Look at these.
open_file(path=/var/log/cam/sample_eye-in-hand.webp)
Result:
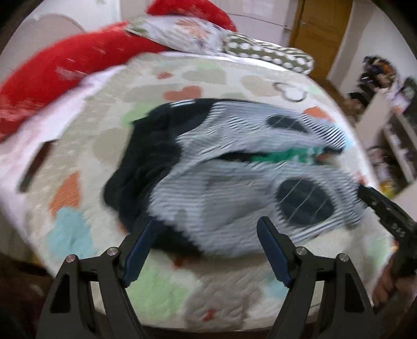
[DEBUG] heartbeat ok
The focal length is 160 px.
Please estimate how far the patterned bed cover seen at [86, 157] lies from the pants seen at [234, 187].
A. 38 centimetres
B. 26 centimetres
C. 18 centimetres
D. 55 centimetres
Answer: B
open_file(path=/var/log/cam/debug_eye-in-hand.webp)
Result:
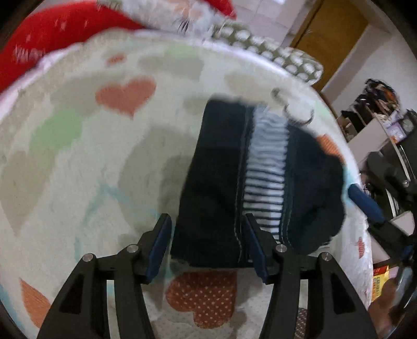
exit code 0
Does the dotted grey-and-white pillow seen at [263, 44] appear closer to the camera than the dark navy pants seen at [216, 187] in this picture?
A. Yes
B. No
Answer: B
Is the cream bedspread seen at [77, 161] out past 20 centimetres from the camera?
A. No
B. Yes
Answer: A
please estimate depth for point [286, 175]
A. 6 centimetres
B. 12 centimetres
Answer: B
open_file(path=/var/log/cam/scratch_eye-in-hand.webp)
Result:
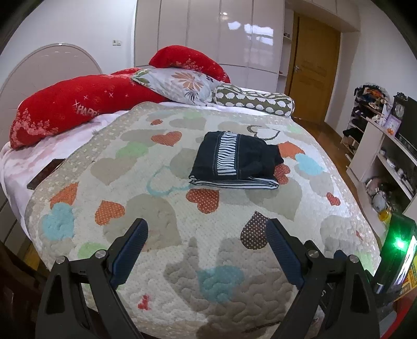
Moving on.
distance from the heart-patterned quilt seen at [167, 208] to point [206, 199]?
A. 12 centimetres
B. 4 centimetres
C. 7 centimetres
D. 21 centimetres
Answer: C
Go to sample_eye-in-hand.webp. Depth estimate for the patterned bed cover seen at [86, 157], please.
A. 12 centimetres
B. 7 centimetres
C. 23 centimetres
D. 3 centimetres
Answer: C
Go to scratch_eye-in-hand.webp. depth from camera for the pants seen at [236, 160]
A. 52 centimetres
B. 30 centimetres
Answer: B
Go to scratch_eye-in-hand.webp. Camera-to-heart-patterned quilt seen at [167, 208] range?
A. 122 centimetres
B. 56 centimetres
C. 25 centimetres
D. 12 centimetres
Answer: C
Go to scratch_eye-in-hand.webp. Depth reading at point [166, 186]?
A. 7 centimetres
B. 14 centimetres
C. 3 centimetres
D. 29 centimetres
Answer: D
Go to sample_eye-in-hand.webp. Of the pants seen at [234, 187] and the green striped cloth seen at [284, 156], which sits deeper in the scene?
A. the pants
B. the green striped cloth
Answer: B
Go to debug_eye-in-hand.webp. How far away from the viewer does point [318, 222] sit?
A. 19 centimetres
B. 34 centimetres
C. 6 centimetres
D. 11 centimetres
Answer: D
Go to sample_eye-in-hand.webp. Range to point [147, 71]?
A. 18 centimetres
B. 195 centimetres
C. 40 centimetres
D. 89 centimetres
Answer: C
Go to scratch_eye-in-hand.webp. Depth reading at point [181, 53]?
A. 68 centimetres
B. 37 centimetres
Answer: A
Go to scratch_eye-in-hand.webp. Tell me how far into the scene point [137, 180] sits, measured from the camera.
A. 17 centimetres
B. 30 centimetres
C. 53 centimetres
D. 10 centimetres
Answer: B
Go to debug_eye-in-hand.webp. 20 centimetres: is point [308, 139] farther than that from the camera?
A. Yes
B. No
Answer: B
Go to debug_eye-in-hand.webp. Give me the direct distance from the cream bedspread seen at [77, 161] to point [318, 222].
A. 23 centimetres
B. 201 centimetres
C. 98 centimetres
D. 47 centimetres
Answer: A
